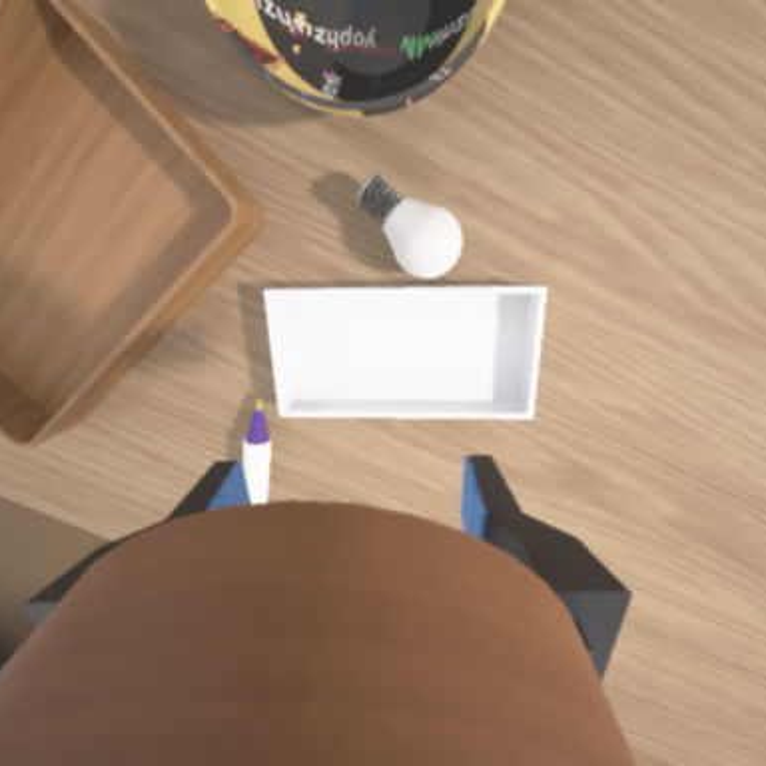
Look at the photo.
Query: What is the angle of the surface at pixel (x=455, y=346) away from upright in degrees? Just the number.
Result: 90
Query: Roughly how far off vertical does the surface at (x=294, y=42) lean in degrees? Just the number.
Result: 38
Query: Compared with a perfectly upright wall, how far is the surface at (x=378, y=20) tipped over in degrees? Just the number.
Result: 90
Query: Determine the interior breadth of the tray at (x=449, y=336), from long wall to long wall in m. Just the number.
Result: 0.06
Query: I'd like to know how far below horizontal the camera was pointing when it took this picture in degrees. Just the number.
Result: 71
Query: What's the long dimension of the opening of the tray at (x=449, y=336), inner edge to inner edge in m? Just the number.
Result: 0.13
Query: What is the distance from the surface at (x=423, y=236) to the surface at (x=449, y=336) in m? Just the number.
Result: 0.06
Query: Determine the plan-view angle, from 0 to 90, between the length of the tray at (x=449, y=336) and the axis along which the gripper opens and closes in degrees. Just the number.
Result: 0
